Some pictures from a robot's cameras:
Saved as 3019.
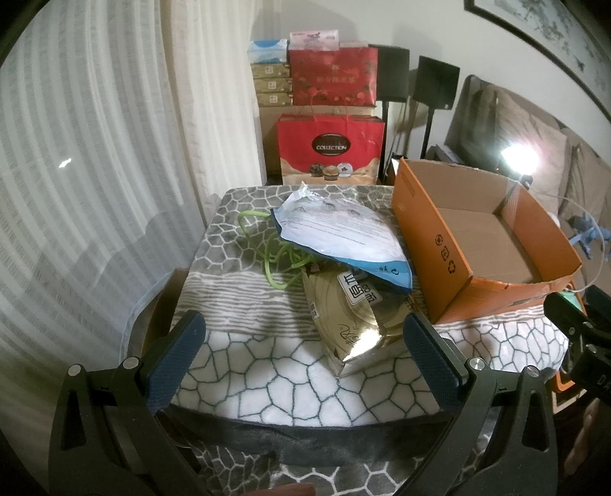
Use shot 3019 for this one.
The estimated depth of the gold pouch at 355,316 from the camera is 7.7 in.
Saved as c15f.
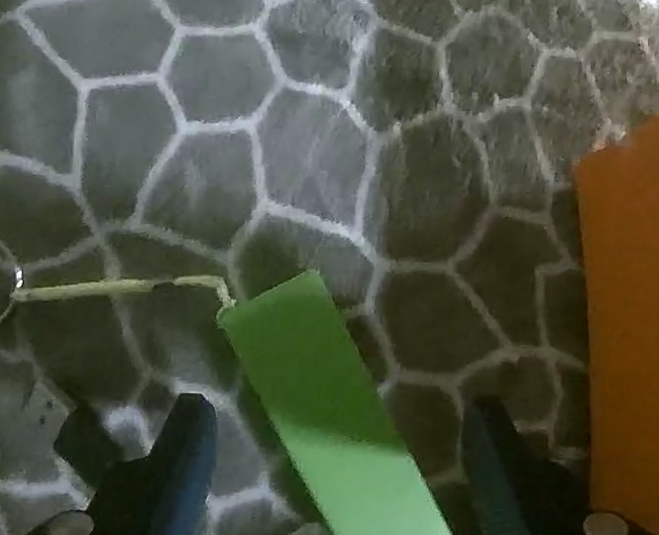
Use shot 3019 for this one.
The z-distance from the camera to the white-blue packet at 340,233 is 9.6 in.
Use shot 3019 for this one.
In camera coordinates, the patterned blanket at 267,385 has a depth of 8.0 in.
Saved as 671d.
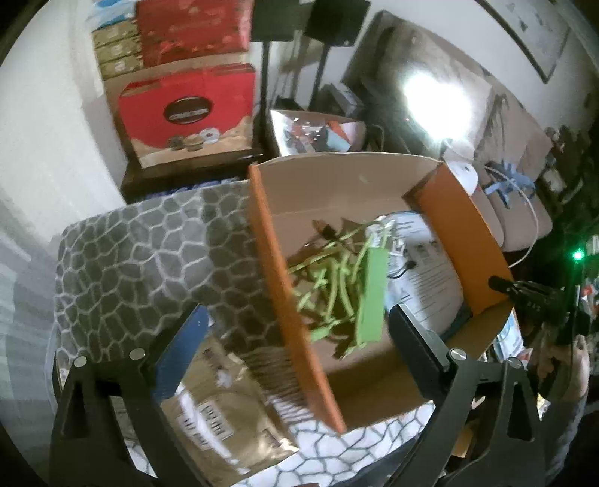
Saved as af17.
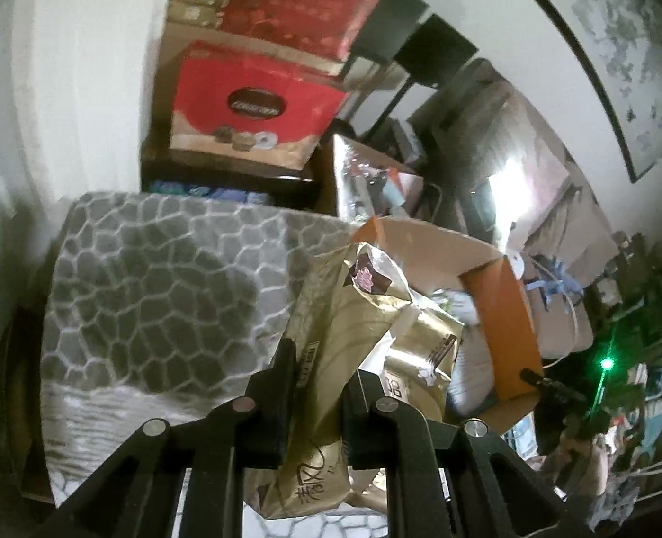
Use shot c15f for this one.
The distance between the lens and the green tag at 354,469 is 4.8 in.
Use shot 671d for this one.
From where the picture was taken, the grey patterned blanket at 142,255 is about 9.4 in away.
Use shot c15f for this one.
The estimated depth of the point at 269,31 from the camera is 6.0 in.
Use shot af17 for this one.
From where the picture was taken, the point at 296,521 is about 7.8 in away.
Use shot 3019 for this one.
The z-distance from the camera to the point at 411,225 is 12.0 in.
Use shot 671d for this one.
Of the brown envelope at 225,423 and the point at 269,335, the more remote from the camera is the point at 269,335.
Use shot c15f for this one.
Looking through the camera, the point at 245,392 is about 5.6 in away.
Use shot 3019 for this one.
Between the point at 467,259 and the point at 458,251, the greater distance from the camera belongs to the point at 467,259.
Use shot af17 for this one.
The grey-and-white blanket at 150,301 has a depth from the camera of 9.5 in.
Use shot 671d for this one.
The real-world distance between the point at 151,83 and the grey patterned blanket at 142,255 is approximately 15.9 in.
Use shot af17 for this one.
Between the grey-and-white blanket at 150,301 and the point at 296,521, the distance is 10.0 in.
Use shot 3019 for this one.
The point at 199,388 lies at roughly 7.8 in from the camera.
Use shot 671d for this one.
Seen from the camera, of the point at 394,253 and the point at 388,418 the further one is the point at 394,253.
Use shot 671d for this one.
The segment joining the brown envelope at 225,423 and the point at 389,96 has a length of 36.4 in.
